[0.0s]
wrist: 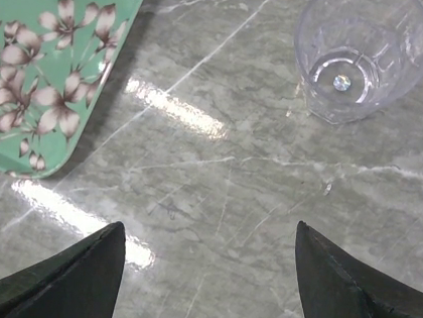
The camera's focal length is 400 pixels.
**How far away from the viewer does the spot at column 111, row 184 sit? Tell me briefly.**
357 mm or so.

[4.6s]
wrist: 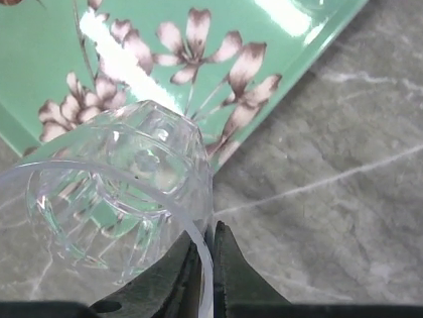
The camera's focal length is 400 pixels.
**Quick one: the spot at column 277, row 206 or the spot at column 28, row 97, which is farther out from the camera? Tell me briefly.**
The more distant is the spot at column 28, row 97.

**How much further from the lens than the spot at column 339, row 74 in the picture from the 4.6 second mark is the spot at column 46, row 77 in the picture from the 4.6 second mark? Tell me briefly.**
Around 59 mm deeper.

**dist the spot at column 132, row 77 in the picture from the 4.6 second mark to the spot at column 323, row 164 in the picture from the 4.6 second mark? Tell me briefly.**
146 mm or so.

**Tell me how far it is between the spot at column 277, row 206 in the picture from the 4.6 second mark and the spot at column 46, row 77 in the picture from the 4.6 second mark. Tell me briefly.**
roughly 198 mm

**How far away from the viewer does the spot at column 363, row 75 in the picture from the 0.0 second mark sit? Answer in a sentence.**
The camera is 328 mm from the spot at column 363, row 75 in the picture from the 0.0 second mark.

